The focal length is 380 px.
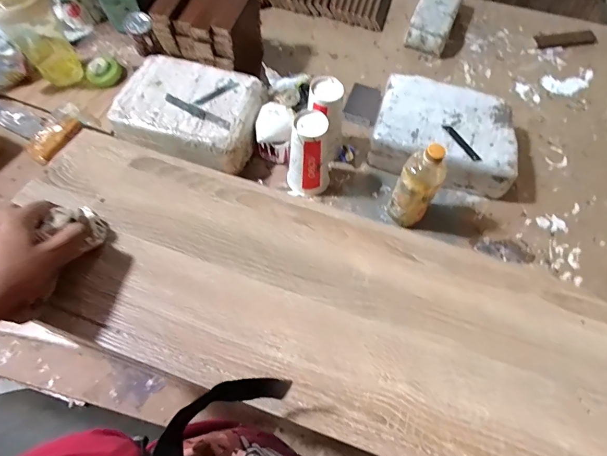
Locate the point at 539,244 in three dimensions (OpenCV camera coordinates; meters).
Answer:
(0.478, 0.033, 0.745)

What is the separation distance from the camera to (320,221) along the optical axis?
1.556 ft

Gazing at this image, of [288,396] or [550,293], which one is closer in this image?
[288,396]

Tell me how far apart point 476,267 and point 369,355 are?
0.573 ft

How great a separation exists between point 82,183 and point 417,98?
64.0 centimetres

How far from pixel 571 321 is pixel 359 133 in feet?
2.058

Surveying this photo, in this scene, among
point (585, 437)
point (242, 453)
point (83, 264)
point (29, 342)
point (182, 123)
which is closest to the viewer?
point (242, 453)

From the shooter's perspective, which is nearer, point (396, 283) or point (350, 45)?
point (396, 283)

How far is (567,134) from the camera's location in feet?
2.911

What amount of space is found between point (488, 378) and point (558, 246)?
49.8cm

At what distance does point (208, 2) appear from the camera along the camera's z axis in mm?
780

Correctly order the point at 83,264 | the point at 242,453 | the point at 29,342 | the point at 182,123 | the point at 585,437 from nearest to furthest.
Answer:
1. the point at 242,453
2. the point at 585,437
3. the point at 83,264
4. the point at 29,342
5. the point at 182,123

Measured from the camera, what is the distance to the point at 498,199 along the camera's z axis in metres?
0.782

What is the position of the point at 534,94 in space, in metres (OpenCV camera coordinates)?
(0.589, -0.340, 0.937)

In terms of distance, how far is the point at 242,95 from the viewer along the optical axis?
808 mm

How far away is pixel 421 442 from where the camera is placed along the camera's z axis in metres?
0.348

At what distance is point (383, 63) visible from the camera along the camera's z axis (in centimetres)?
99.3

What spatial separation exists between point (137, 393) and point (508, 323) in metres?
0.534

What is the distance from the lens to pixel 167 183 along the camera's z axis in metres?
0.511

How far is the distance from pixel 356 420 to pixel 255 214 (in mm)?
257

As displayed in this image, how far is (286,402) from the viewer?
361mm

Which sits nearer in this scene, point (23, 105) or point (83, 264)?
point (83, 264)

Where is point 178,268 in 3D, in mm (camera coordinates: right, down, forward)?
(-140, 46, 437)
